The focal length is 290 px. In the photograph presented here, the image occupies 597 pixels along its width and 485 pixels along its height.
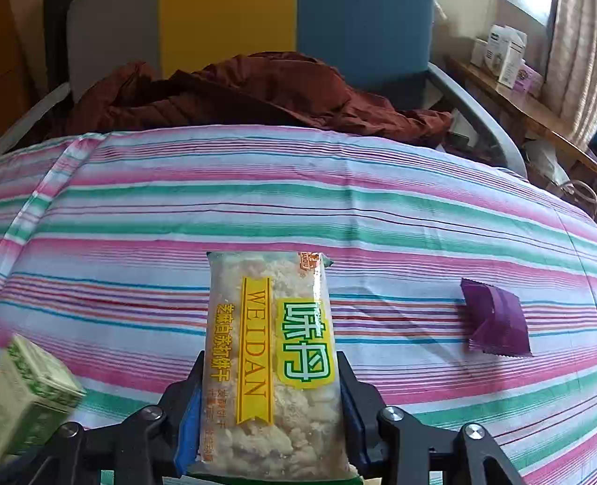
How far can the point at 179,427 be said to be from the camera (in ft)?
0.209

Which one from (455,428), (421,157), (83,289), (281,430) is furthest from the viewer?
(421,157)

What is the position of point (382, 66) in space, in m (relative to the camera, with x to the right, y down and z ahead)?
(0.242, -0.495, 0.675)

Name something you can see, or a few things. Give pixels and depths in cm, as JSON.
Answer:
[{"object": "yellow WEIDAN label", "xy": [256, 364], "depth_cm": 9.2}, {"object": "brown jacket", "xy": [259, 89], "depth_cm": 37.9}, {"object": "purple sachet", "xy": [496, 324], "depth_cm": 14.9}]

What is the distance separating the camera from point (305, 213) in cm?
22.9

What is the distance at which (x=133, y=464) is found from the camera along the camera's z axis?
0.045m

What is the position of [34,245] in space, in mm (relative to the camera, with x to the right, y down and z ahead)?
(-247, -8, 188)

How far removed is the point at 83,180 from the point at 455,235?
375mm

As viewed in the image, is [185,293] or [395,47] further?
[395,47]

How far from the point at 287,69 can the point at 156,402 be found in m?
0.436

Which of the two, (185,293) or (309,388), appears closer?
(309,388)

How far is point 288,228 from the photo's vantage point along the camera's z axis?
0.218m

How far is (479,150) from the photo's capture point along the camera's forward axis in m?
0.483

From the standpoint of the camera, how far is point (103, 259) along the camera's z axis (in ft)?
0.610

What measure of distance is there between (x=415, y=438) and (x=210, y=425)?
0.208ft

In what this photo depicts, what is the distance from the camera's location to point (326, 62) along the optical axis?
2.220 ft

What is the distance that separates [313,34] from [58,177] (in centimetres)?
68.7

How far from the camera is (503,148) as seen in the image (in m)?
0.414
